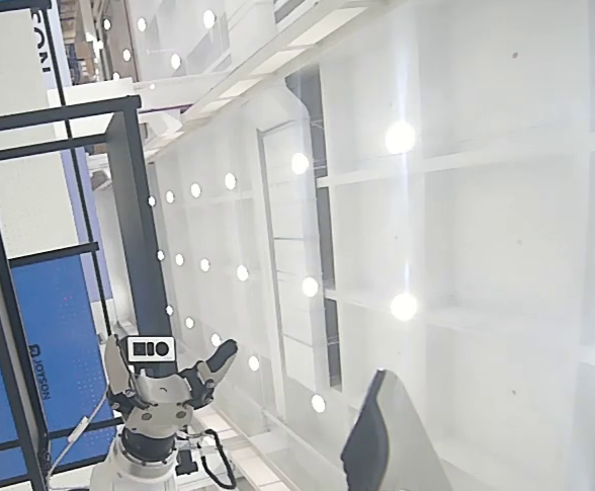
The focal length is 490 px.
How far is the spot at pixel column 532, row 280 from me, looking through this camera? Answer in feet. 15.3 feet
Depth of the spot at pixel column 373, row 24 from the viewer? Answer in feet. 17.2 feet
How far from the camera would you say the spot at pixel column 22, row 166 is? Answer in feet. 8.8 feet
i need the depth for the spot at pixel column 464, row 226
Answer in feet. 16.3 feet
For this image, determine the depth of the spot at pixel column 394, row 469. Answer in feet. 0.3 feet
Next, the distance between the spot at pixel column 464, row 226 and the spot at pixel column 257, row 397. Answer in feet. 11.0 feet
